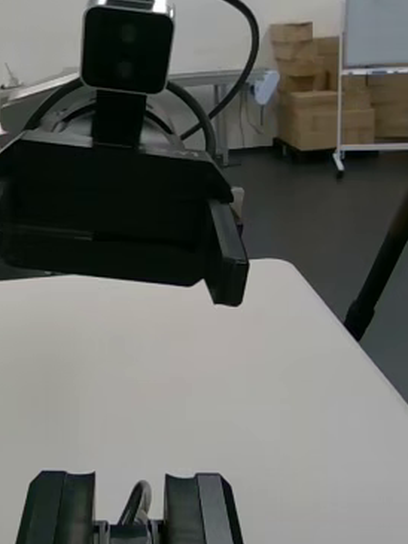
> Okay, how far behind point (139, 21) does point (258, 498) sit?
Around 38.8 centimetres deeper.
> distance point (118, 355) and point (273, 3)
About 488.1 centimetres.
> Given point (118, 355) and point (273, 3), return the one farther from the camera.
Point (273, 3) sits farther back.
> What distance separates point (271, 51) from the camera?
It's roughly 512.7 centimetres from the lens.
